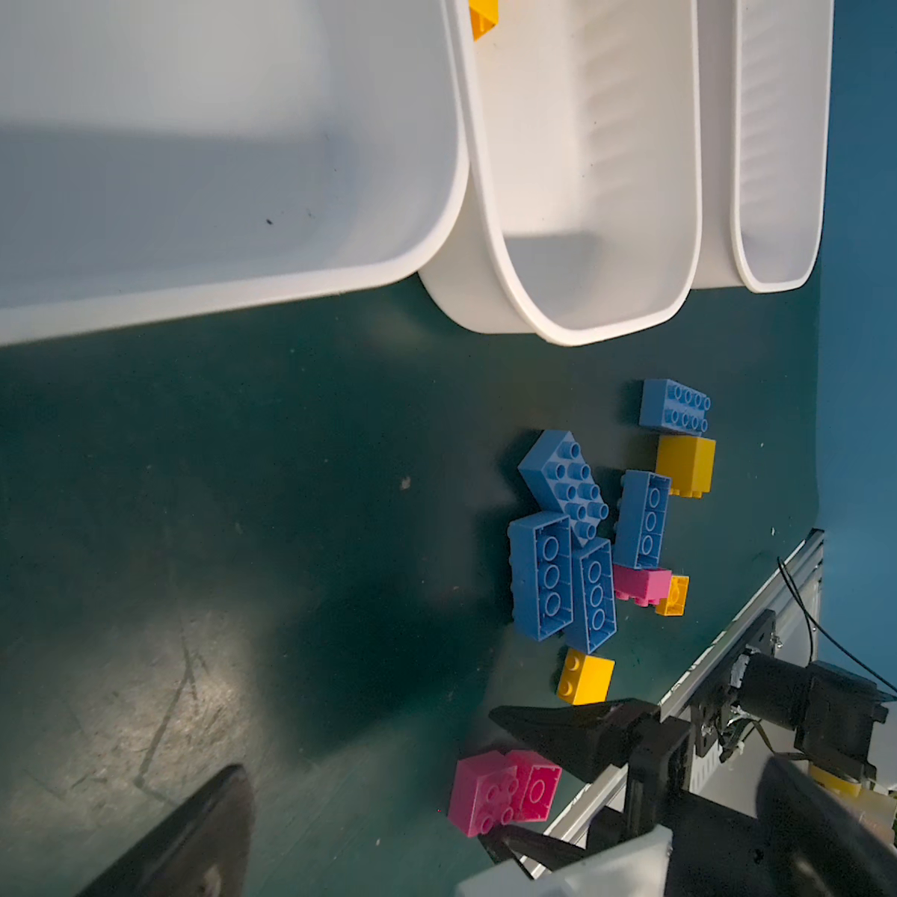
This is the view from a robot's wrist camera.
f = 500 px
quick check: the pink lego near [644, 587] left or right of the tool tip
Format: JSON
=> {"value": "right"}
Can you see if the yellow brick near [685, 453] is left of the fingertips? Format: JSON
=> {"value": false}
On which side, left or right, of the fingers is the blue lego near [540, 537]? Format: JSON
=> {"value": "right"}
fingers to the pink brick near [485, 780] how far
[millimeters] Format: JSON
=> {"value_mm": 214}
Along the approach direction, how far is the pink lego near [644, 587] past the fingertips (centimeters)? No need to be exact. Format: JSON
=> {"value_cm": 22}
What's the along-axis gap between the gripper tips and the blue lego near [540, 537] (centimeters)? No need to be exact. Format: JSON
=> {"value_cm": 18}
